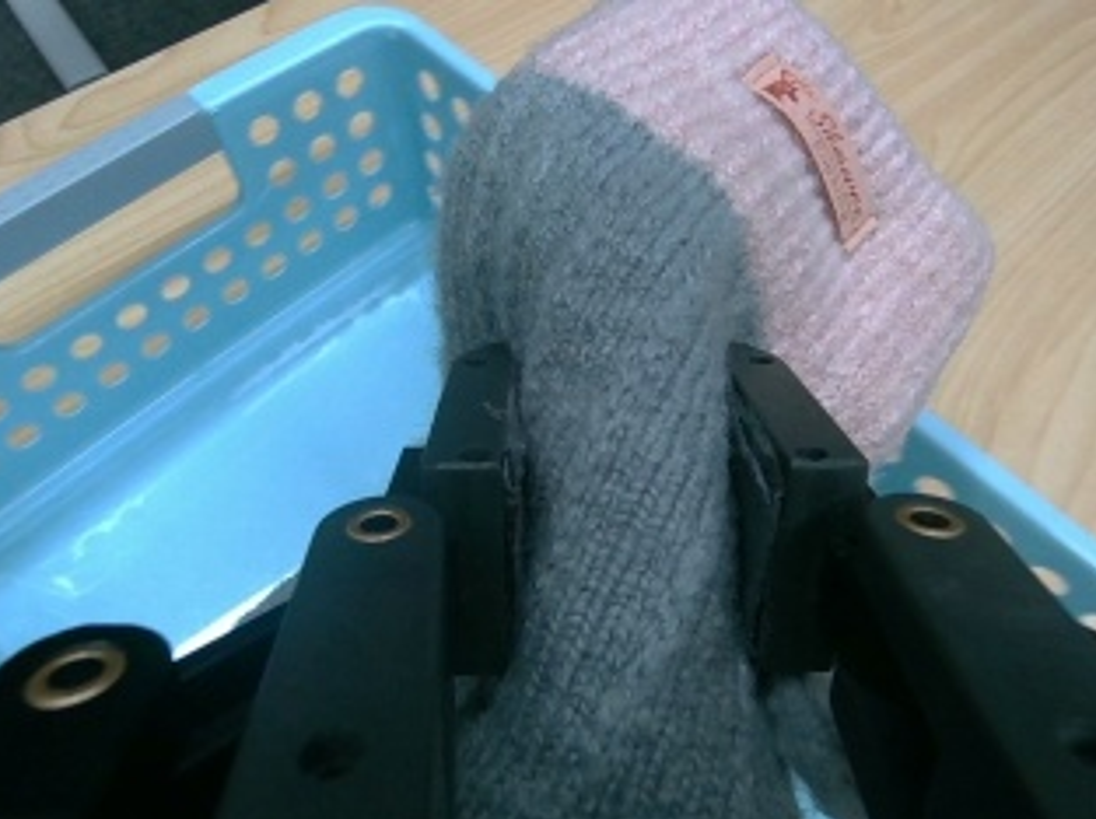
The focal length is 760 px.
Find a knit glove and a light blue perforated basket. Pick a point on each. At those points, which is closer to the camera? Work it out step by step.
Knit glove: at (642, 232), depth ≈ 10.1 cm
Light blue perforated basket: at (85, 474), depth ≈ 23.9 cm
Comparison: 10.1 < 23.9
Closer: knit glove
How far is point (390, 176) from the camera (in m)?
0.27
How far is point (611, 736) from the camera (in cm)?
8.5
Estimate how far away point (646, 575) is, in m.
0.09
